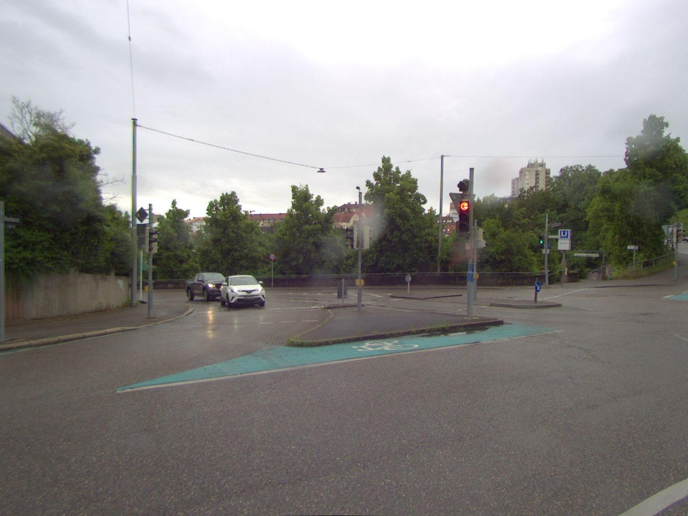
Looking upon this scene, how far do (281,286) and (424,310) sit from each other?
24.9 meters

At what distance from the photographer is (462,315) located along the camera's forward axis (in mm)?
11423

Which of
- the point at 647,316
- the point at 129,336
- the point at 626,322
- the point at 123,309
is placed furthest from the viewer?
the point at 123,309

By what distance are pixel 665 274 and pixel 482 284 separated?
39.3 feet

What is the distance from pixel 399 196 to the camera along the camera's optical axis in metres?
33.9

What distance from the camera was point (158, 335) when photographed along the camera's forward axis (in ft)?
33.4

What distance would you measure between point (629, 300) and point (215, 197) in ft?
127

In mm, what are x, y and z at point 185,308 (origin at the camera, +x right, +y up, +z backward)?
(-6569, -2010, -17398)

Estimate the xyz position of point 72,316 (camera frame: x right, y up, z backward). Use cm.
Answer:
(-896, -185, -1383)

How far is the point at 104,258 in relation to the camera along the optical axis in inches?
698

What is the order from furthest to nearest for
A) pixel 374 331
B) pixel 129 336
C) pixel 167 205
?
pixel 167 205, pixel 129 336, pixel 374 331

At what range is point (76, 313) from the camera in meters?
14.7

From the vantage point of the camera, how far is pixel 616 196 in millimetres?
32788

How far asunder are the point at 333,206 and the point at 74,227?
1068 inches

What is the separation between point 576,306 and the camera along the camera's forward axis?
46.8 ft

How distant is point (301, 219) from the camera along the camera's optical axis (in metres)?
40.8

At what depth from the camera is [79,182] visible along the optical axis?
14.0 m

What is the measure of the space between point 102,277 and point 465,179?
15.0 m

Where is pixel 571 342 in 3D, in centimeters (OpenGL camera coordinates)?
(432, -155, -810)

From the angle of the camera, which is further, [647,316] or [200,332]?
[647,316]

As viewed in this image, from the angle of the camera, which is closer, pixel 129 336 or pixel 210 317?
pixel 129 336

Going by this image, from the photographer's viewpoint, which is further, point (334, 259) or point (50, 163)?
point (334, 259)

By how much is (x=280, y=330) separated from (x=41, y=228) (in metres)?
9.45
